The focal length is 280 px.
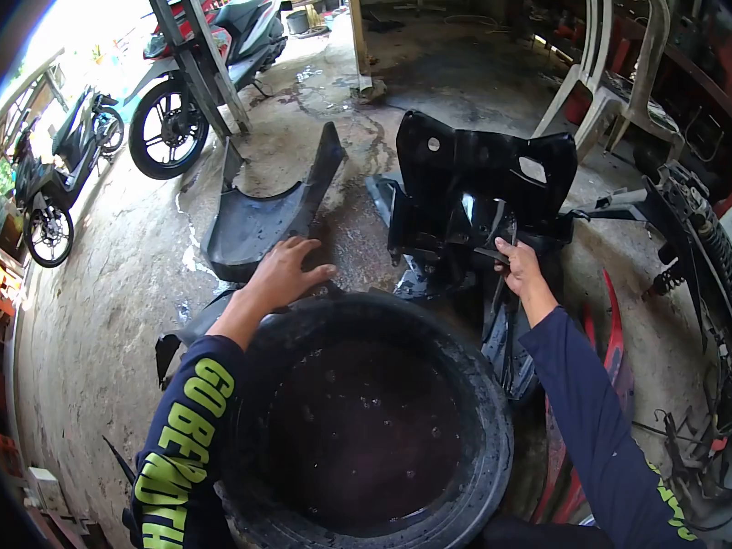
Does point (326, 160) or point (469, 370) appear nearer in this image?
point (469, 370)

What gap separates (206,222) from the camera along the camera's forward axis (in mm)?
900

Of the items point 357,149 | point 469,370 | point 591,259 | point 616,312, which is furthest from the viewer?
point 357,149

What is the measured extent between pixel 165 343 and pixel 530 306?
2.454ft

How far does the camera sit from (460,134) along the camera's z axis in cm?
47.7

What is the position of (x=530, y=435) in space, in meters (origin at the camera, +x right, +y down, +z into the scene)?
(0.372, 0.374, 0.487)

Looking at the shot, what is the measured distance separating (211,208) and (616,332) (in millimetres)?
1357

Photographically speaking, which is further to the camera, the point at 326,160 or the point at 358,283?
the point at 326,160

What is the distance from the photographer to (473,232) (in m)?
0.52

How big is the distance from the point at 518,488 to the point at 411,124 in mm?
851

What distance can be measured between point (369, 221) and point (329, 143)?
0.29m

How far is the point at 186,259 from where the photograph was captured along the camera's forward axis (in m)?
0.86

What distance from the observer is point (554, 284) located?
581mm

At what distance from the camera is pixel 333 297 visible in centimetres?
44.7

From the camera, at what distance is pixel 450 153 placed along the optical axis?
519 mm

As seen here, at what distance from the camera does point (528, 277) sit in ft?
1.31

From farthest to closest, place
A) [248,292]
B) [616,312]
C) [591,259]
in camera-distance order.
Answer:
[591,259] > [616,312] > [248,292]

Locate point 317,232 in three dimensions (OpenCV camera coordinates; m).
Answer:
(-0.144, -0.124, 0.828)

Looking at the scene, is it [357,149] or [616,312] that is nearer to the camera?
[616,312]

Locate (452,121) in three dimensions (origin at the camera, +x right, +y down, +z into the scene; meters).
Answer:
(0.338, -0.626, 0.986)

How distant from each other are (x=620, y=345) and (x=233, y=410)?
0.86m

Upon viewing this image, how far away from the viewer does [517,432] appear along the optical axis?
1.600 ft

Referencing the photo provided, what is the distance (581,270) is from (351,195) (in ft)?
2.45
